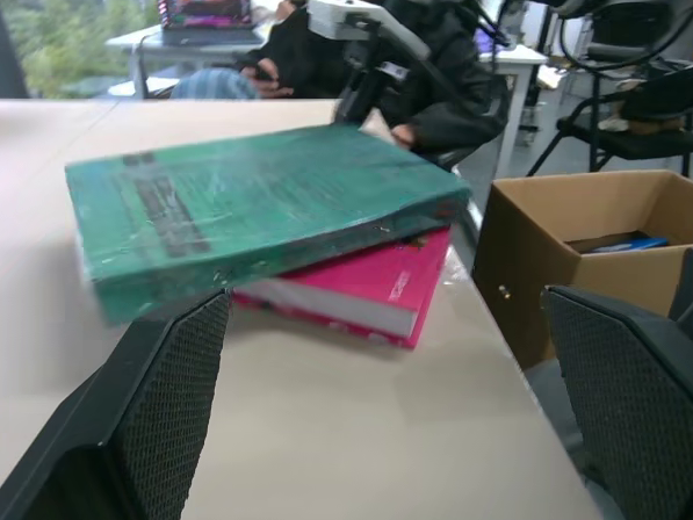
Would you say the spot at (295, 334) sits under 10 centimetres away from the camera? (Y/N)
N.

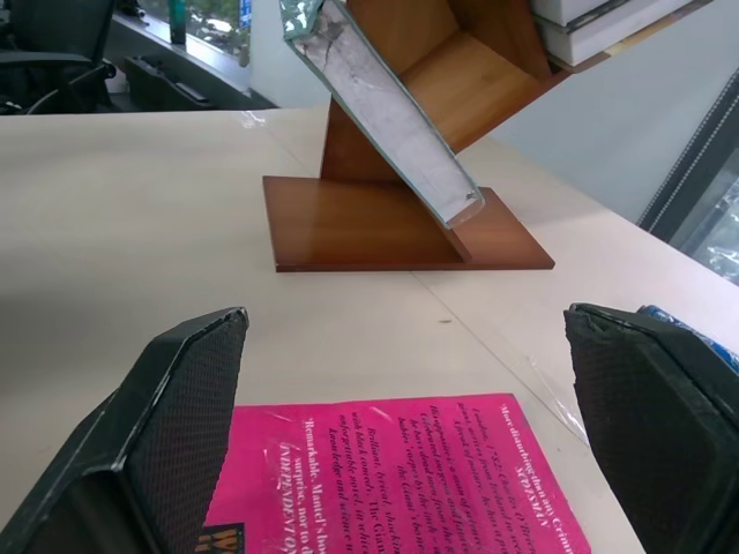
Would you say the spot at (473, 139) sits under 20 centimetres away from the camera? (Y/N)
N.

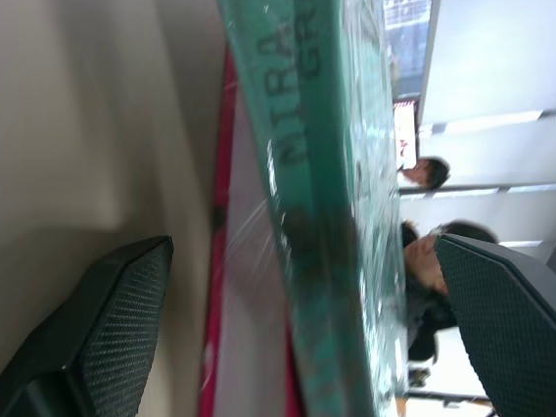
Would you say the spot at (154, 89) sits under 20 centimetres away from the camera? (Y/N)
Y.

